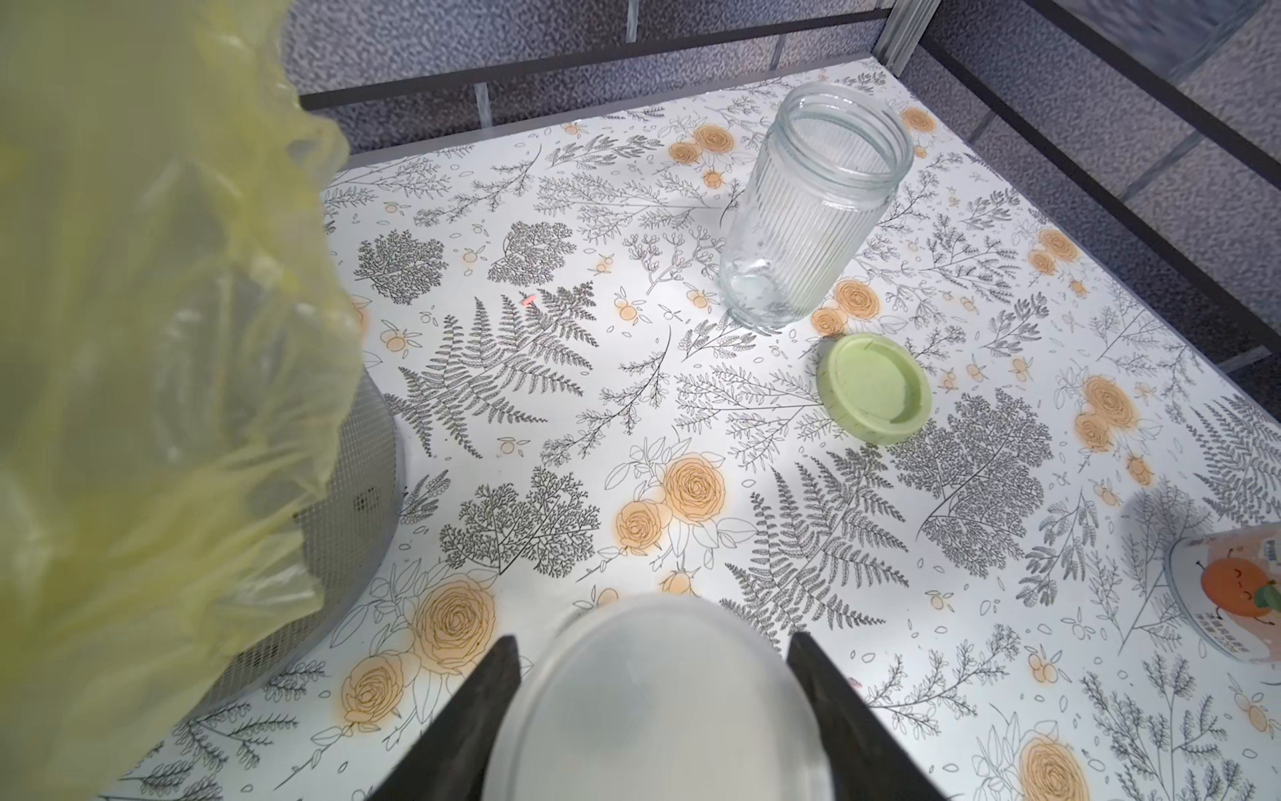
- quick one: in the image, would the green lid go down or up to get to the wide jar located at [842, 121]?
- up
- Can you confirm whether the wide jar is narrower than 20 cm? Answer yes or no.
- yes
